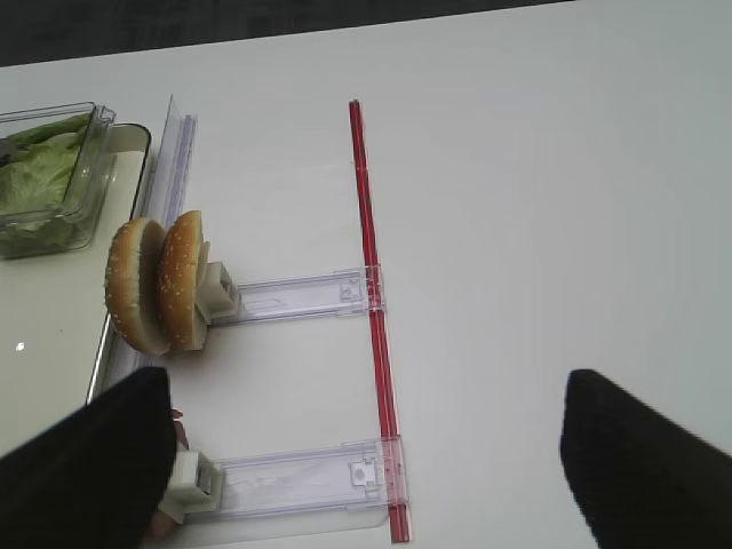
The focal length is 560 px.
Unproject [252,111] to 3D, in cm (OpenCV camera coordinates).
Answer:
(-11.7, -14.5, 55.9)

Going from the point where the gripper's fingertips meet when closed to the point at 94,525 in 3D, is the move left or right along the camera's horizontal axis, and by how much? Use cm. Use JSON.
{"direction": "left", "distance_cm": 4.3}

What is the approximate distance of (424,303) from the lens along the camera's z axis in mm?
404

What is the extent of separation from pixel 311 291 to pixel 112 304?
139mm

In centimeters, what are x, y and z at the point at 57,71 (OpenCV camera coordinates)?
(-34.7, -20.7, 62.7)

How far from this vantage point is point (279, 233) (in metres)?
0.456

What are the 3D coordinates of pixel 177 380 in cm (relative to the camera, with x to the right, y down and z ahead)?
(-13.0, 8.4, 38.1)

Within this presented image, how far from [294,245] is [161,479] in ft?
1.113

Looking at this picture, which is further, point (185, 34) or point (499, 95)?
point (185, 34)

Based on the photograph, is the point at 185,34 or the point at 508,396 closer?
the point at 508,396

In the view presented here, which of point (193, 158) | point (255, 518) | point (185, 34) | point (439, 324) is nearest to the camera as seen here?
point (255, 518)

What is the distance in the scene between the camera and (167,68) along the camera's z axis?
61.5cm

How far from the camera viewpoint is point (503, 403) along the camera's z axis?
35.4 cm

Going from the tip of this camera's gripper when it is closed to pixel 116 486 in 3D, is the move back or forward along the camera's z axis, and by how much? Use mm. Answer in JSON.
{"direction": "back", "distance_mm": 24}

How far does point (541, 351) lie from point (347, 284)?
0.146 m

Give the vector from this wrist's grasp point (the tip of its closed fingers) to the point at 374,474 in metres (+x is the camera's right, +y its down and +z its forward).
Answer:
(0.003, 0.096, 0.214)

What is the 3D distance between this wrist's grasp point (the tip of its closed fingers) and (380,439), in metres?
0.239

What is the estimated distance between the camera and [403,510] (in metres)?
0.320

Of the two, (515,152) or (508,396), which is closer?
(508,396)

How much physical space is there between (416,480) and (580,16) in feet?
1.743

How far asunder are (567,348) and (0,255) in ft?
1.448

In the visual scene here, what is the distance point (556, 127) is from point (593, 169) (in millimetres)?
60

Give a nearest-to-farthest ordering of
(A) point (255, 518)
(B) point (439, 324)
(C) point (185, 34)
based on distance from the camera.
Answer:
(A) point (255, 518)
(B) point (439, 324)
(C) point (185, 34)

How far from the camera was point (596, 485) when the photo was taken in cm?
10.4

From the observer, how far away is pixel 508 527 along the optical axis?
1.020 ft

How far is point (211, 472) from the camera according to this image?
318mm

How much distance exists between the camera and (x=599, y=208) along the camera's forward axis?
44.7 centimetres
